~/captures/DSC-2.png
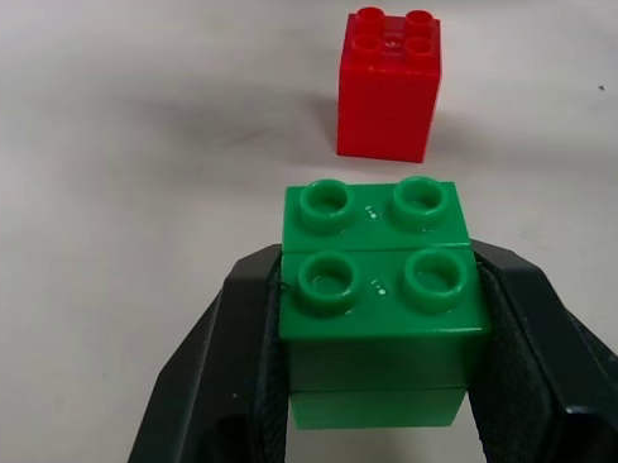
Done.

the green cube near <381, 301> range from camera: 8 centimeters.
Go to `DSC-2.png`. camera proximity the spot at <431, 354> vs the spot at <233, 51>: The spot at <431, 354>.
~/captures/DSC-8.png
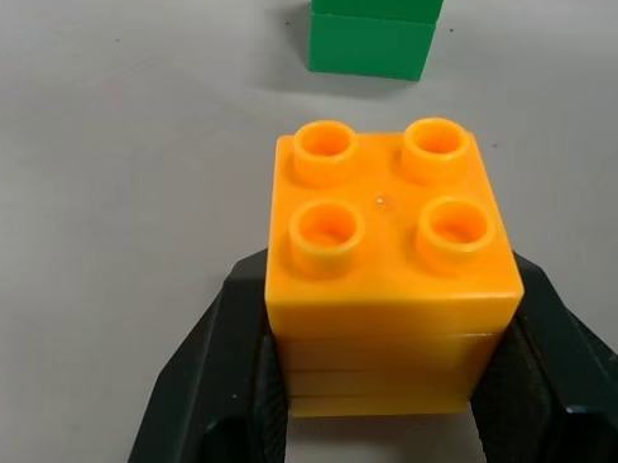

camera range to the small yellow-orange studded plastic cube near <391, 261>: 7 centimeters.
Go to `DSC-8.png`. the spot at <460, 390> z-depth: 8 centimeters.
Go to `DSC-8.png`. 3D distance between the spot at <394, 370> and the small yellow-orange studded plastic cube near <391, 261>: 2 centimeters.
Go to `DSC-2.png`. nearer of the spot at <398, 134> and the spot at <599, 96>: The spot at <398, 134>.
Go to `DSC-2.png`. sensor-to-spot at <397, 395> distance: 9 centimeters.
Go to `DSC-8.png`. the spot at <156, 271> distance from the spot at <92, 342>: 2 centimeters.
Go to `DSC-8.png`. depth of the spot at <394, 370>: 8 centimeters.
